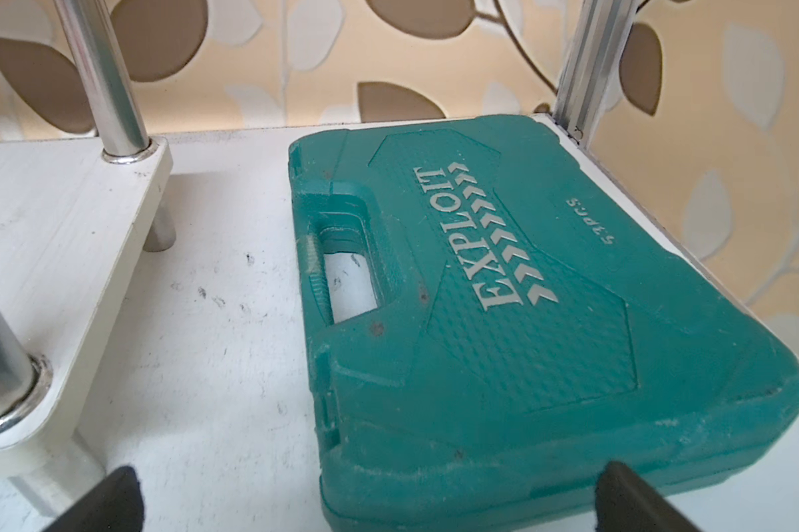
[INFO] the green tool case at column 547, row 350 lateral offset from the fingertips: right: 7.2 cm
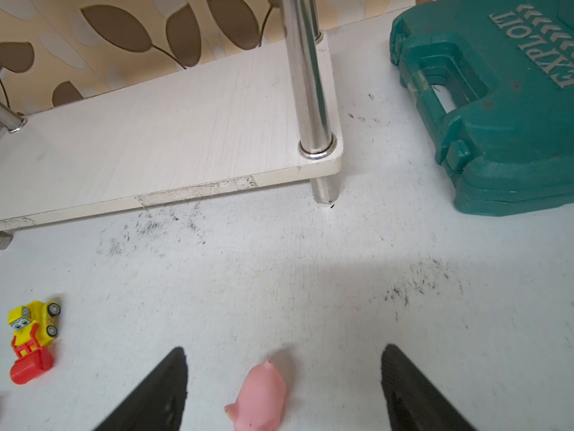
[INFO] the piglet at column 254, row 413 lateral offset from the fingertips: left: 1.7 cm
